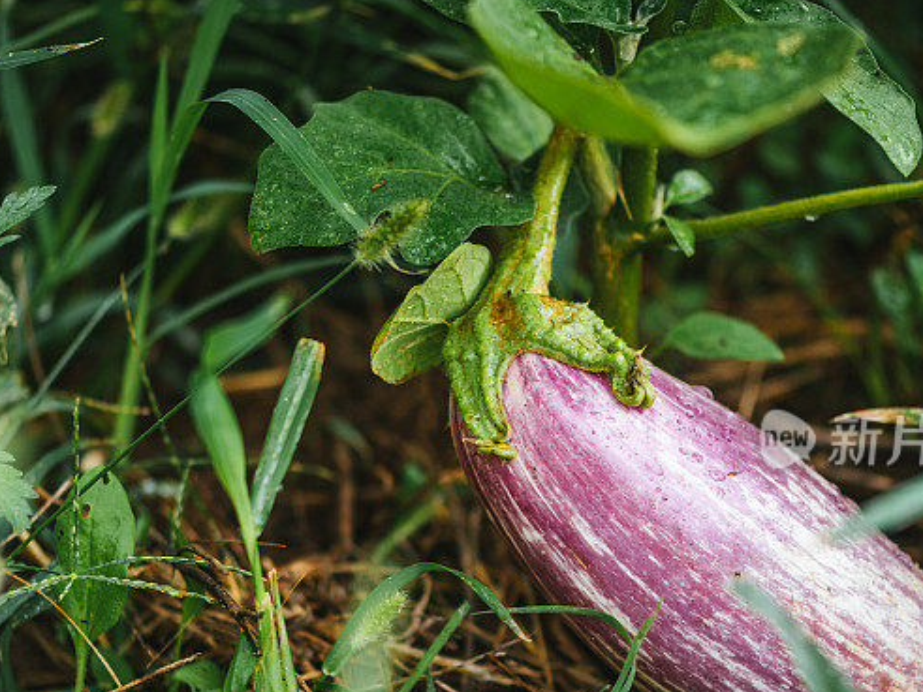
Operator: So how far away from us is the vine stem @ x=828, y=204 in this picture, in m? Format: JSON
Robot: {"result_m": 0.396}
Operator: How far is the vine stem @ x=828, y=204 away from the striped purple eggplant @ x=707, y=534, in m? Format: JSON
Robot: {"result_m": 0.104}
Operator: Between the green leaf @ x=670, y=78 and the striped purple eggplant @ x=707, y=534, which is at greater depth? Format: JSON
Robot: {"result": "striped purple eggplant"}
